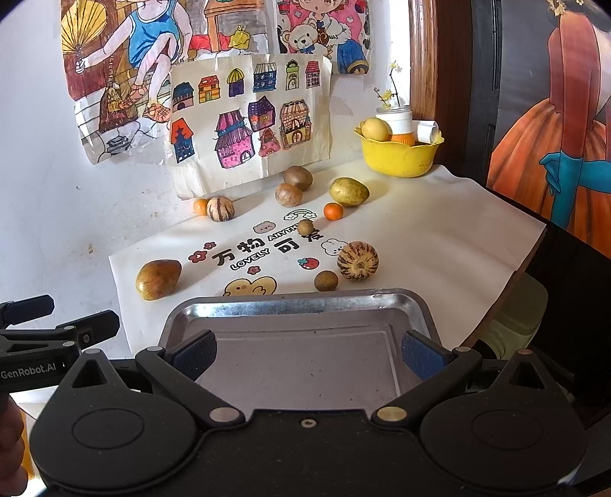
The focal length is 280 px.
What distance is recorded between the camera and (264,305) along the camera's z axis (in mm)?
331

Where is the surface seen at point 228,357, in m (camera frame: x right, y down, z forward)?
(-0.087, 0.102, 0.293)

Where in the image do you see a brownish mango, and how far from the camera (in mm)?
[157, 279], 346 mm

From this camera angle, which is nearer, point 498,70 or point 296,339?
point 296,339

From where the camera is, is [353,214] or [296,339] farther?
[353,214]

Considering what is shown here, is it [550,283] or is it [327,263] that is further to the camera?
[550,283]

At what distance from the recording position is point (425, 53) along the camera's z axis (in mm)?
510

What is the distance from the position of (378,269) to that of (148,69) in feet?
1.628

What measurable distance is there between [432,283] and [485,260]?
0.112 meters

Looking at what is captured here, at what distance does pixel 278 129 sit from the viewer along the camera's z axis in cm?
54.3

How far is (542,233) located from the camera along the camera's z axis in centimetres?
44.2

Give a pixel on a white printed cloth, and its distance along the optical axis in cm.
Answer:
(439, 229), 46.0 cm

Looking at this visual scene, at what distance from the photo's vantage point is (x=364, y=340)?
0.299 meters

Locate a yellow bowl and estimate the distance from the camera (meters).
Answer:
(399, 153), 0.550 meters

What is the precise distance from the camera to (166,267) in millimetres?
360

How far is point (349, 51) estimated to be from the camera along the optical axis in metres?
0.530

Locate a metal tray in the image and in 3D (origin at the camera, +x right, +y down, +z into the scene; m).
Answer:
[298,306], at (-0.012, 0.049, 0.331)

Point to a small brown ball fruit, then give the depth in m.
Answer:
[325, 280], 0.360 m

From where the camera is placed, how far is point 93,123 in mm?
327

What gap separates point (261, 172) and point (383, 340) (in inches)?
16.69

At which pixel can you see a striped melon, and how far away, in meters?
(358, 261), 0.355 meters

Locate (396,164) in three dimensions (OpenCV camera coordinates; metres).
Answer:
(0.191, -0.217, 0.578)

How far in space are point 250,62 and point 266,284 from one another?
40.7 centimetres
